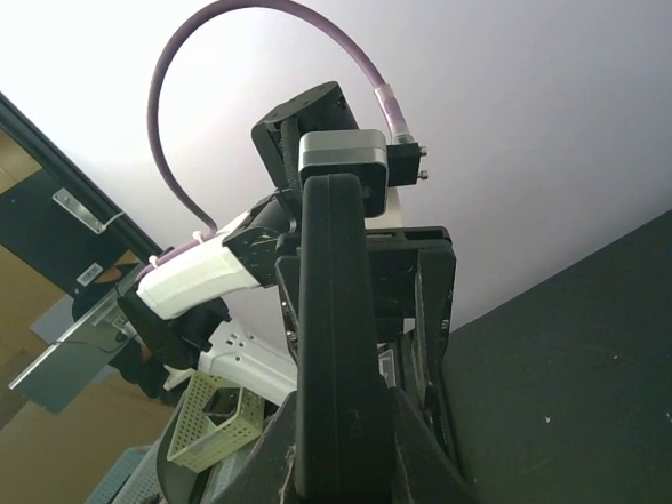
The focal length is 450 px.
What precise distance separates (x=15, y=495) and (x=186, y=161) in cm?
283.5

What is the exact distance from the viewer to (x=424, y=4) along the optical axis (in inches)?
24.11

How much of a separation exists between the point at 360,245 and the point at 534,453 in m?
0.54

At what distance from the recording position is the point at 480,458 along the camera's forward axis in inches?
22.02

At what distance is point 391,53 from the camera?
0.64m

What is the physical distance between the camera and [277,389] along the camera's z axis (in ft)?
1.76

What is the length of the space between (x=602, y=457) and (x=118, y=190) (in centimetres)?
80.8

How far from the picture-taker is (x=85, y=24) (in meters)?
0.65

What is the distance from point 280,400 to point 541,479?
308 mm

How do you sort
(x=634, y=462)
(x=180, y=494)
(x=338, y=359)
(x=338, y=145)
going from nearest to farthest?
(x=338, y=359) < (x=338, y=145) < (x=634, y=462) < (x=180, y=494)

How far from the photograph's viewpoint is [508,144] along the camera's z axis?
2.275 ft

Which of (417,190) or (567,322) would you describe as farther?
(417,190)

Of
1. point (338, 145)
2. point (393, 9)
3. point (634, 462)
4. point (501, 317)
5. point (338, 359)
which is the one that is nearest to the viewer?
point (338, 359)

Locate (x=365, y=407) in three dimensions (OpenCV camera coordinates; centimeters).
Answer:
(0.5, 2.4, 6.9)

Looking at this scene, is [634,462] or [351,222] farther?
[634,462]

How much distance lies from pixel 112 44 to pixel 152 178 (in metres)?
0.21

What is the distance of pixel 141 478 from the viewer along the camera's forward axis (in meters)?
1.19

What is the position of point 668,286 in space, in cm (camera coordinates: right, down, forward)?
(42.7, 4.4, 57.2)

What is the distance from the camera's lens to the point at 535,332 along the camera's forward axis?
0.66m

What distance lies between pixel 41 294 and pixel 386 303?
3943 mm

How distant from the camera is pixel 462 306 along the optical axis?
0.83 meters

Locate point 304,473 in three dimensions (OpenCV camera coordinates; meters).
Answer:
(-0.004, 0.031, 0.063)

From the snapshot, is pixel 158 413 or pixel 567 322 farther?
pixel 158 413
